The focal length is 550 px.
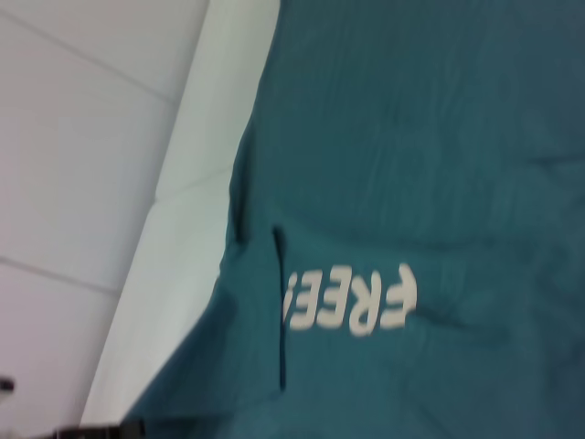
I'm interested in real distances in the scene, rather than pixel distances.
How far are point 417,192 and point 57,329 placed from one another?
0.683m

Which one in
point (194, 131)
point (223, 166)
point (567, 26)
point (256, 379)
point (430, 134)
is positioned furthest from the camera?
point (194, 131)

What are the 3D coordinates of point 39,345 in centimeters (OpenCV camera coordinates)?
(-40.3, 19.3, 87.2)

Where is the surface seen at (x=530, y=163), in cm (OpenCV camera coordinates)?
(15.2, -3.8, 36.6)

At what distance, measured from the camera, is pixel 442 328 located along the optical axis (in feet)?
1.232

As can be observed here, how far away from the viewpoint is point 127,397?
757 millimetres

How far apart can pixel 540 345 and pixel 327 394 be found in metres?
0.185

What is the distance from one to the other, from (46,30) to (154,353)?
1.860 feet

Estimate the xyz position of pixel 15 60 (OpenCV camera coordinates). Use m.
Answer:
(-0.449, -0.255, 0.886)

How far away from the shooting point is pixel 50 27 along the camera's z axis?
924 millimetres

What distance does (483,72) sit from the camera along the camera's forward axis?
43.2 centimetres

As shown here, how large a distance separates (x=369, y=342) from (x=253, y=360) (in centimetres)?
15.5

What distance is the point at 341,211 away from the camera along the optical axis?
1.692 ft

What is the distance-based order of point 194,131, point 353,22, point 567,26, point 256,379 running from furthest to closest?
point 194,131, point 353,22, point 256,379, point 567,26

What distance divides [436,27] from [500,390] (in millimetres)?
324

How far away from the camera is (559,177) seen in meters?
0.345

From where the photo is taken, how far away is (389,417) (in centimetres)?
38.6

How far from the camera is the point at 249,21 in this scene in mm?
903

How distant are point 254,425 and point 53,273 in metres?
0.534

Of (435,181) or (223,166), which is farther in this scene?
(223,166)

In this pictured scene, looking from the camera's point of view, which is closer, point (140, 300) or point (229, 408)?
point (229, 408)

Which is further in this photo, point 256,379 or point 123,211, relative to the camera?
point 123,211

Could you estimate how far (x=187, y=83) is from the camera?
105.7 centimetres
